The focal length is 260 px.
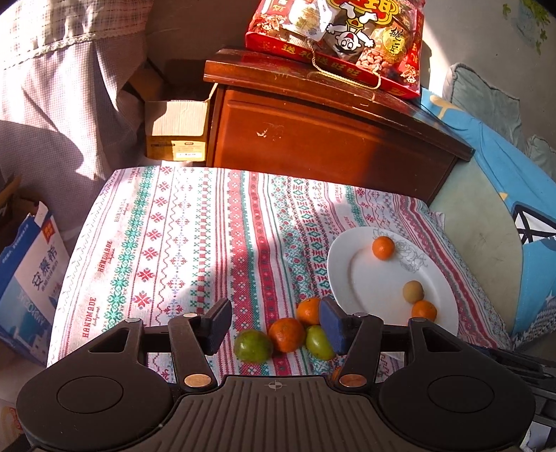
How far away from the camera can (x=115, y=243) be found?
252mm

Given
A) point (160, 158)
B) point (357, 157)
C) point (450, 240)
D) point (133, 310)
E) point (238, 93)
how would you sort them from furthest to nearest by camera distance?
point (160, 158) → point (450, 240) → point (357, 157) → point (238, 93) → point (133, 310)

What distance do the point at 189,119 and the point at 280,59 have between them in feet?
0.698

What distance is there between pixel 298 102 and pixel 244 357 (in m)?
0.324

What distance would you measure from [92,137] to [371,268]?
493mm

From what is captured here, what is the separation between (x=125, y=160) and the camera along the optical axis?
18.86 inches

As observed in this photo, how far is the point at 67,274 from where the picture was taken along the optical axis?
0.212 metres

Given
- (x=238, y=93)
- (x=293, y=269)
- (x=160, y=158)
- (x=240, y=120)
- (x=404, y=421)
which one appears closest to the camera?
(x=404, y=421)

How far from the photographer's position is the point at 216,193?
354mm

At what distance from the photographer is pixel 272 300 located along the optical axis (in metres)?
0.258

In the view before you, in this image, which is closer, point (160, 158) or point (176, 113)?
point (176, 113)

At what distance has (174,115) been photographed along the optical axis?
0.450 meters

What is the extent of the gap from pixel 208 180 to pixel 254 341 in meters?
0.238

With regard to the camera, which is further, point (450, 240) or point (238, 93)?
point (450, 240)

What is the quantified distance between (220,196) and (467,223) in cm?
44.7

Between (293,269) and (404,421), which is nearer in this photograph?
(404,421)

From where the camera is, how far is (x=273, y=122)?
364mm

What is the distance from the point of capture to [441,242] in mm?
419

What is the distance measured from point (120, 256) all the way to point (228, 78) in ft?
0.824

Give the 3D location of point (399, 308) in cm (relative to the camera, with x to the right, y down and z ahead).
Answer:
(14.7, 9.7, 28.5)

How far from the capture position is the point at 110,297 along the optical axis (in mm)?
207

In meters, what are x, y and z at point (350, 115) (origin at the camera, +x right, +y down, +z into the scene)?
(0.108, -0.167, 0.363)

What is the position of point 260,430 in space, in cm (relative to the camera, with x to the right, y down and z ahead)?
(-0.4, 4.0, 4.1)
